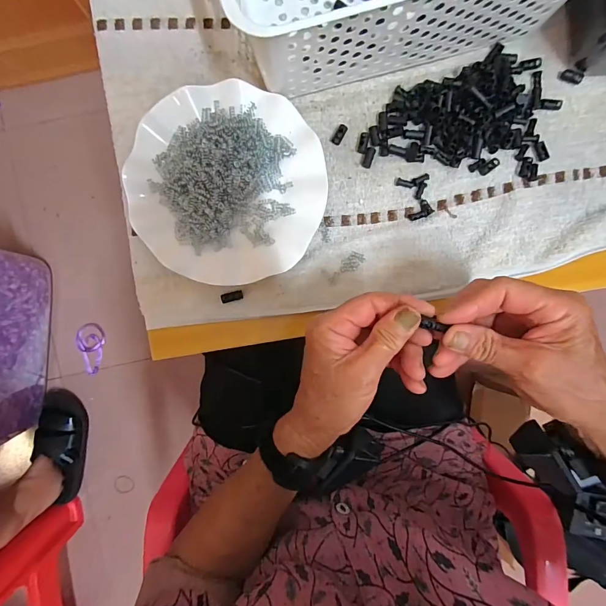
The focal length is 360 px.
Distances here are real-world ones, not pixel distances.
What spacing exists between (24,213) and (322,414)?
91.7 centimetres

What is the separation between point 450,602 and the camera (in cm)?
24.8

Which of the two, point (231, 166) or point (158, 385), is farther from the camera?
point (158, 385)

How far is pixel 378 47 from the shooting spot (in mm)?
299

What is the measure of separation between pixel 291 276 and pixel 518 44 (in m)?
0.316

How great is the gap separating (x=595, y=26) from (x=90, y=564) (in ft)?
4.225

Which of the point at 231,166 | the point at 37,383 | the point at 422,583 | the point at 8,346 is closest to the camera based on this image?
the point at 422,583

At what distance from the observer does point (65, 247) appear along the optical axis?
2.781ft

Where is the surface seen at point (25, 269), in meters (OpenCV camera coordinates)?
(-0.584, -0.070, 0.754)

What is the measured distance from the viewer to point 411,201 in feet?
1.171

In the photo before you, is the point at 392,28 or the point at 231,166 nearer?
the point at 392,28

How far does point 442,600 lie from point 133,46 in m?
0.539

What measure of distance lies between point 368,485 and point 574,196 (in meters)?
0.365

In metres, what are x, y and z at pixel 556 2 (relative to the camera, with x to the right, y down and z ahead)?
(0.211, -0.250, 0.298)

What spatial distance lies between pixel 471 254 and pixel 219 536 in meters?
0.348

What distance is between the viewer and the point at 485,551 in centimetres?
35.8

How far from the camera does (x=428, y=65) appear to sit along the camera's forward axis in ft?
1.125

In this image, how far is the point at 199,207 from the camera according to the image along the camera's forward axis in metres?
0.340

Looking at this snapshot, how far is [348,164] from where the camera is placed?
14.07 inches

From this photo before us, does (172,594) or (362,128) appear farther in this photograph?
(362,128)

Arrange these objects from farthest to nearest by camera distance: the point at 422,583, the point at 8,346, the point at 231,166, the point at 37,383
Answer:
the point at 37,383 → the point at 8,346 → the point at 231,166 → the point at 422,583

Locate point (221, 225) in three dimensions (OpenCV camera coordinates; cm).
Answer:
(-7.8, -7.5, 34.7)

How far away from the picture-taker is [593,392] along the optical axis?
0.225 meters
